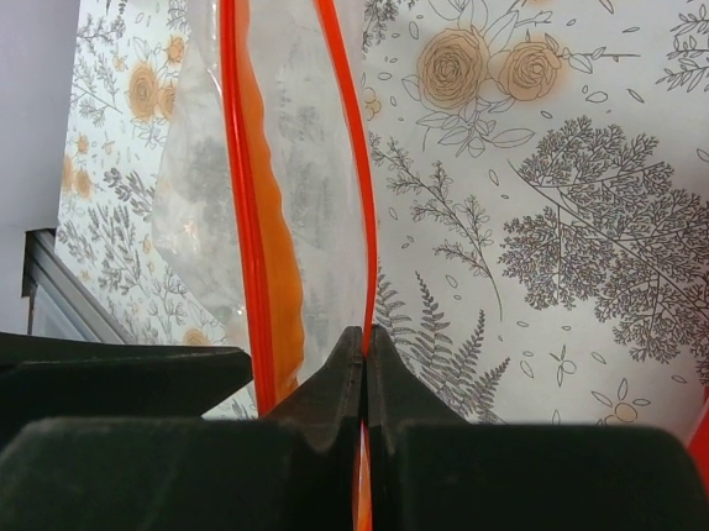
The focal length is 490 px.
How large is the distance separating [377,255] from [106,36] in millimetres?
330

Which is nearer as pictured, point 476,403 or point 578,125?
point 578,125

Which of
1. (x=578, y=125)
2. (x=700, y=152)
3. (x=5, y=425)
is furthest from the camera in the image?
(x=578, y=125)

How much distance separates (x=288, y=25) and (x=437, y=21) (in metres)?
0.09

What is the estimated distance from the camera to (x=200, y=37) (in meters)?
0.35

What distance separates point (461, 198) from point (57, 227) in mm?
478

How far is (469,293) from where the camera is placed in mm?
257

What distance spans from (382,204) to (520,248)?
8.4cm

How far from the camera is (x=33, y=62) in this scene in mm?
477

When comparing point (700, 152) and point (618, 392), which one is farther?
point (618, 392)

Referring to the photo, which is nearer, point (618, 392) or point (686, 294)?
point (686, 294)

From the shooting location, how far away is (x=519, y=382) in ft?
0.81

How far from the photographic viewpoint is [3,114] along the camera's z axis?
0.48 meters

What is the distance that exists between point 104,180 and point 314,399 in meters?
0.45

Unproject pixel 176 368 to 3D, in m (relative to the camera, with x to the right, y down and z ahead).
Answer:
(-0.052, 0.030, 0.142)

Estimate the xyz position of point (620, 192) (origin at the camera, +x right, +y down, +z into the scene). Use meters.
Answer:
(0.116, -0.032, 0.207)

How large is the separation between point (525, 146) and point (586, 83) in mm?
36

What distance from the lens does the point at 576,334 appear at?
0.23 metres

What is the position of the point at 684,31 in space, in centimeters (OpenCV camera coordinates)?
(13.0, -9.2, 18.6)

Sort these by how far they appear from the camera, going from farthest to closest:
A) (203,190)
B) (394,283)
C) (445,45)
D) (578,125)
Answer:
1. (203,190)
2. (394,283)
3. (445,45)
4. (578,125)

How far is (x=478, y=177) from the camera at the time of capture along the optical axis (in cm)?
24.5

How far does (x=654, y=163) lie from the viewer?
7.80 inches

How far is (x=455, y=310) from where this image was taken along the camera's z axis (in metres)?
0.26
